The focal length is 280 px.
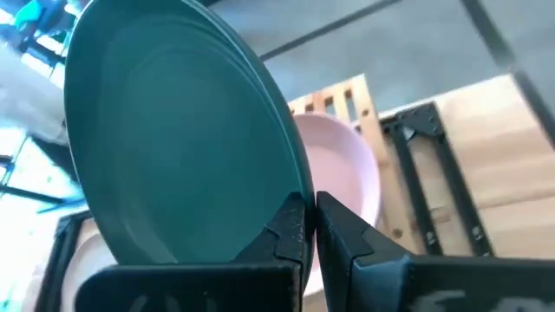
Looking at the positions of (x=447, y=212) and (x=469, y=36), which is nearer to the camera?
(x=447, y=212)

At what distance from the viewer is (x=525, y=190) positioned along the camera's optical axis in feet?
1.23

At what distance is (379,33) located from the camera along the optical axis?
1683 mm

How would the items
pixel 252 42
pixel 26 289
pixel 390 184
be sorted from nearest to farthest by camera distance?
pixel 390 184 → pixel 26 289 → pixel 252 42

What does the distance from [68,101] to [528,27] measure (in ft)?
6.00

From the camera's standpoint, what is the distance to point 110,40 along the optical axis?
6.42 inches

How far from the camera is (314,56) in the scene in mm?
1838

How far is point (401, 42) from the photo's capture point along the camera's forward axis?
159.0cm

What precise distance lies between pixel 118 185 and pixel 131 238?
3.9 cm

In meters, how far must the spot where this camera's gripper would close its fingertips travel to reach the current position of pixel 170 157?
0.11

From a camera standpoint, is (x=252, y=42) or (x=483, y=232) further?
(x=252, y=42)

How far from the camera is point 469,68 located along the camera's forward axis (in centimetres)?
136.3

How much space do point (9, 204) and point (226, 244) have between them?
342.8cm

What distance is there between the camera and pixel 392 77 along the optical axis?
1.53m

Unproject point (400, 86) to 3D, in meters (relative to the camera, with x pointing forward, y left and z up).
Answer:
(1.484, -0.624, 0.377)

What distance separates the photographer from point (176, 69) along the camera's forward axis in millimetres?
155

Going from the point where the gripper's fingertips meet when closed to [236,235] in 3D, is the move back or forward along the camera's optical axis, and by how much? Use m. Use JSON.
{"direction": "forward", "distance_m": 0.053}

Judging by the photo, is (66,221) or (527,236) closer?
(527,236)

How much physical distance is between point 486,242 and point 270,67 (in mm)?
1814

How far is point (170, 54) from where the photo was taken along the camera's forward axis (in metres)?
0.15

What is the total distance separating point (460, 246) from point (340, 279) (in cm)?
39.8

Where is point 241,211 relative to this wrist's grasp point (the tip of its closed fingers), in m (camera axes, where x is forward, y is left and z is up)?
(0.047, 0.033, -0.012)

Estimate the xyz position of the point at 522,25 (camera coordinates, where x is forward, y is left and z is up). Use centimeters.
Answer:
(133.7, -115.1, 63.3)

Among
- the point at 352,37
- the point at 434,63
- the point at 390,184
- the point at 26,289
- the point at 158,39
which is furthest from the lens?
the point at 352,37

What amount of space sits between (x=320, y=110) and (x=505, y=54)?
4.753 feet

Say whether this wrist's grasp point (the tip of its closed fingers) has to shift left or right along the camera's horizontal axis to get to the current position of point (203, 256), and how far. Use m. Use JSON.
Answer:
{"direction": "left", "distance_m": 0.061}

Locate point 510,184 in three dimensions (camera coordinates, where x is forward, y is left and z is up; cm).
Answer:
(38.5, -31.6, -3.7)
